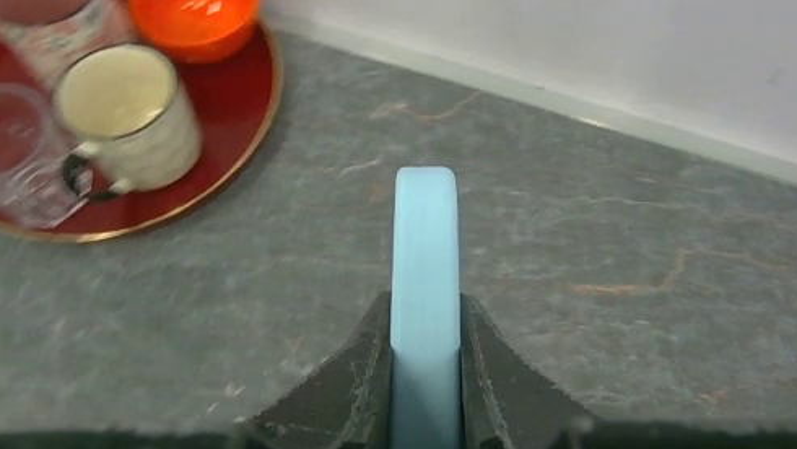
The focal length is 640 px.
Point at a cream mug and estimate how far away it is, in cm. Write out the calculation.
Position in the image: (124, 104)
Edge pixels: (111, 48), (139, 188)
Apparent span = √((139 - 111)² + (188 - 48)²) = 143 px
Actual span ≈ 11.1 cm
Distance = focal length · actual span / apparent span = 640 · 11.1 / 143 = 49.7 cm
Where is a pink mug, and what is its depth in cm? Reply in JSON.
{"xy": [44, 0], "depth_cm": 46.9}
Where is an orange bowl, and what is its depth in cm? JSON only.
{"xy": [192, 4], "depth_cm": 58.3}
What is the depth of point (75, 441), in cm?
3.4
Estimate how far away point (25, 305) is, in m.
0.487
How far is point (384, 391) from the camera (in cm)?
9.3
